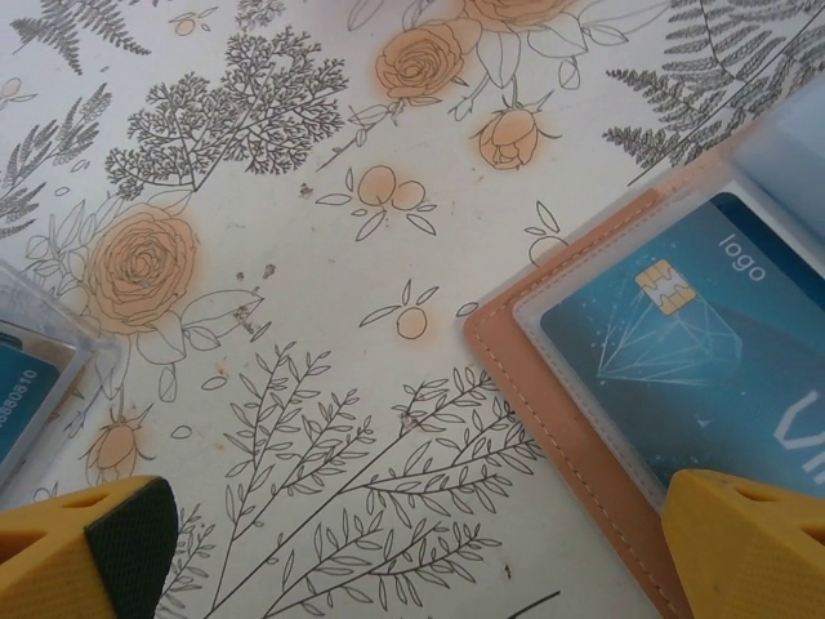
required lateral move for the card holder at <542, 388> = right
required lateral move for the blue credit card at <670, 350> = right
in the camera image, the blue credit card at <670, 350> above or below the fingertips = above
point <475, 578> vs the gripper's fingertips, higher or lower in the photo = lower
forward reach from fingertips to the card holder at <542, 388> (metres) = 0.03
